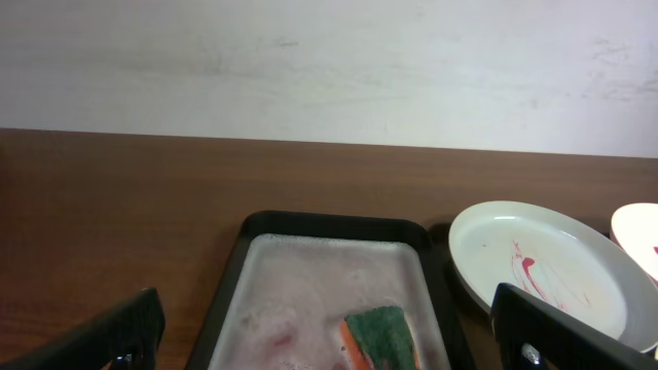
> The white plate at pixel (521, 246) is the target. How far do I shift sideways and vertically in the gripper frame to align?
0.214 m right, 0.152 m down.
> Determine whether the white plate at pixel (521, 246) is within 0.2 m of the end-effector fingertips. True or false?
False.
